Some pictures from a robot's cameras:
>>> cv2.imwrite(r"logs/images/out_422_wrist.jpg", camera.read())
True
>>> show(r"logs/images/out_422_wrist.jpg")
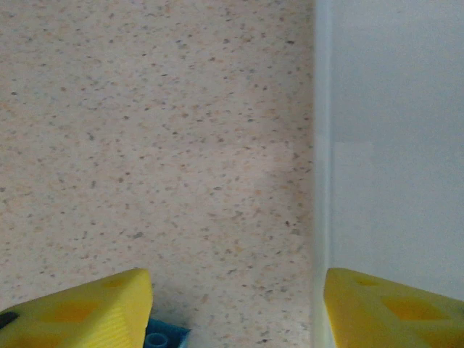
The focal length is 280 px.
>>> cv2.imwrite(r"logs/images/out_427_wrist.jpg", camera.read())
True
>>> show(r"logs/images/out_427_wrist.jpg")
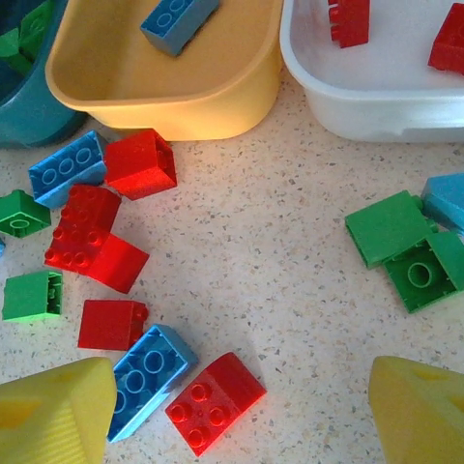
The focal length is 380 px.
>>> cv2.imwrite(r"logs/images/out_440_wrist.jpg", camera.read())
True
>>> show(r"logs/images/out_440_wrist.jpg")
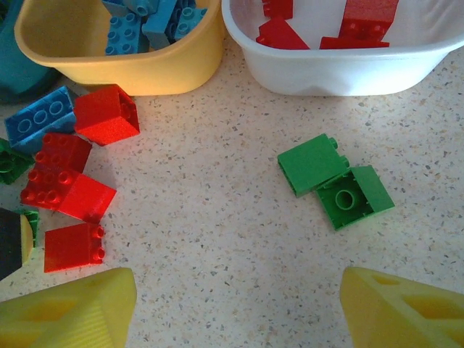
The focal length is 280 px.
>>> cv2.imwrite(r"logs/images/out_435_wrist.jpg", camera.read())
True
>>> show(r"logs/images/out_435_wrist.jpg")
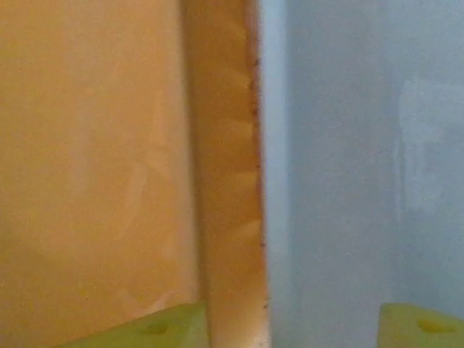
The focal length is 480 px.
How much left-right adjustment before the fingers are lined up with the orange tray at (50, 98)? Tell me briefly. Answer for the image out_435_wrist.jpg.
I'd say 97 mm to the left.
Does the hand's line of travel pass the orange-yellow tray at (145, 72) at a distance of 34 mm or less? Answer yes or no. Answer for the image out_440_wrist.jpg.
no
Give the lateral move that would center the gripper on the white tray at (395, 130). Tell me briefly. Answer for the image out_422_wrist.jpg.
Roughly 93 mm to the right for the white tray at (395, 130).
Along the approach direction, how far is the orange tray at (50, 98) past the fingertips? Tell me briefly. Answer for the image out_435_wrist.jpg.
The orange tray at (50, 98) is 114 mm ahead.
